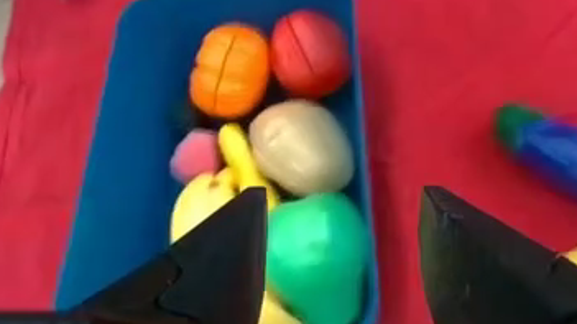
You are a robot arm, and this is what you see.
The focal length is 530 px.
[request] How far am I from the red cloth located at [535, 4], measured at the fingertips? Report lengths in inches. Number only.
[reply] 9.9
